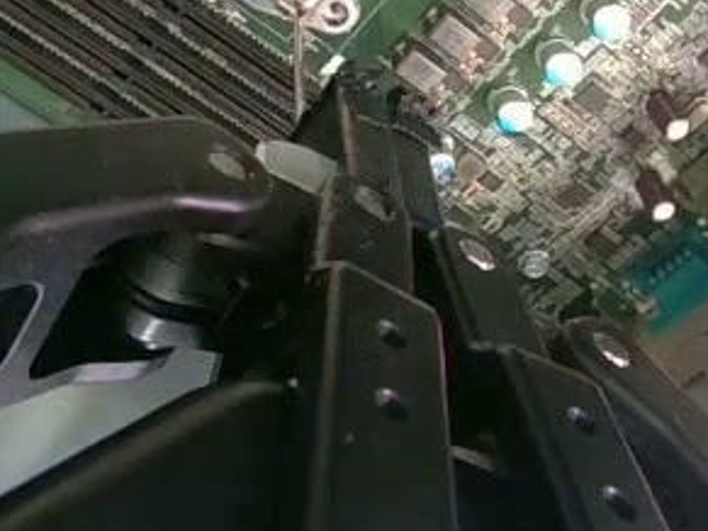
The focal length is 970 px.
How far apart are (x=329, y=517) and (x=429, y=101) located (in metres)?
0.161

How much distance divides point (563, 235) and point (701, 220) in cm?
3.3

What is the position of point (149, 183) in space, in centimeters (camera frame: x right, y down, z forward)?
(-2.1, -0.8, 9.8)

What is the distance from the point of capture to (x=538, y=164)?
0.758ft

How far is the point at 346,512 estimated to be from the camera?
0.070 meters

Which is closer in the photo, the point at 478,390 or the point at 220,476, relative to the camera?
the point at 220,476

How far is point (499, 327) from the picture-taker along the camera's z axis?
0.111 m

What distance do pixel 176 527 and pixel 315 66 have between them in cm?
15.7

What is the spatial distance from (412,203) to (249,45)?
0.092 meters

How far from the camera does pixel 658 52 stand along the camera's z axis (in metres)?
0.214

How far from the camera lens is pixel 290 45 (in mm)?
211

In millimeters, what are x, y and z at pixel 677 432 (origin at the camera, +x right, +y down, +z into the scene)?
(35, 18, 108)

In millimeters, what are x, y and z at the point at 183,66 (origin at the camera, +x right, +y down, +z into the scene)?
(-38, -44, 211)

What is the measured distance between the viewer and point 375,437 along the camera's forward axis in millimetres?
79

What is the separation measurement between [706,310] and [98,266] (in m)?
0.176

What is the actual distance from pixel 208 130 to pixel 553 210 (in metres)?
0.143

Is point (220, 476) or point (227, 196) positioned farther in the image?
point (227, 196)

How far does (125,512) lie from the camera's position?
69 millimetres

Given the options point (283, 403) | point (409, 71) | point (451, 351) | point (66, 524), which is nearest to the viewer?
point (66, 524)

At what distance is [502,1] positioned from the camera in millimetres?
198

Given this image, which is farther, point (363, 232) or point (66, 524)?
point (363, 232)

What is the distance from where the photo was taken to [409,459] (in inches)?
3.10

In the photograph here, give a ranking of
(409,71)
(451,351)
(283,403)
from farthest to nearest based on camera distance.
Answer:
1. (409,71)
2. (451,351)
3. (283,403)
